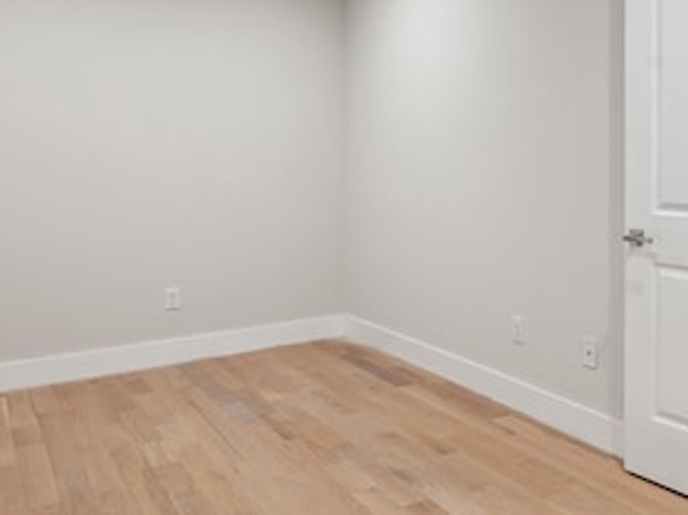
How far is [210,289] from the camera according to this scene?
5014 millimetres

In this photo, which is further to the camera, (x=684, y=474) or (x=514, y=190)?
(x=514, y=190)

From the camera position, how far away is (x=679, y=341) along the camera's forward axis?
8.53 feet

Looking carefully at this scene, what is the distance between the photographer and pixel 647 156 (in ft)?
8.62

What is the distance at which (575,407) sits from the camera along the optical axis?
3292 millimetres

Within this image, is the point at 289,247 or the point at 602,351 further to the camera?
the point at 289,247

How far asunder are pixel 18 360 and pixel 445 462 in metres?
2.61

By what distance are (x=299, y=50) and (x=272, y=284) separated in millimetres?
1606

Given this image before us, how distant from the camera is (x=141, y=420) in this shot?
3.90m

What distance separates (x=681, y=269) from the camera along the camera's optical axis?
2.57 meters

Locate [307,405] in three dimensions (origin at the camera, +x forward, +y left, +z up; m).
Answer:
(3.95, 0.15, -0.73)

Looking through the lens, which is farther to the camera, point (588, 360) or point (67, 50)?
point (67, 50)

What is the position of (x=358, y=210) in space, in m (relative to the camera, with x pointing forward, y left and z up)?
(5.19, -0.13, 0.33)

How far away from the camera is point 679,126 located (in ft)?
8.16

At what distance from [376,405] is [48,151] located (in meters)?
2.36

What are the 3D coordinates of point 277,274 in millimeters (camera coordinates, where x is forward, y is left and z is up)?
(5205, 410, -97)

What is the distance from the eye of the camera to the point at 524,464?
3.05 metres

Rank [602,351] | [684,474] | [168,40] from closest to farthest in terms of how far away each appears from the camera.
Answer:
1. [684,474]
2. [602,351]
3. [168,40]

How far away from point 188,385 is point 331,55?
2.37 meters

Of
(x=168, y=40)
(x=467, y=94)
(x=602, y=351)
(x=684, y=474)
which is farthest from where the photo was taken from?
(x=168, y=40)

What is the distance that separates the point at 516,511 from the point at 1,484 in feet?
6.51

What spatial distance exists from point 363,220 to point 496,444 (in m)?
2.21

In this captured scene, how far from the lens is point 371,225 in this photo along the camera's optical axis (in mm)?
5047
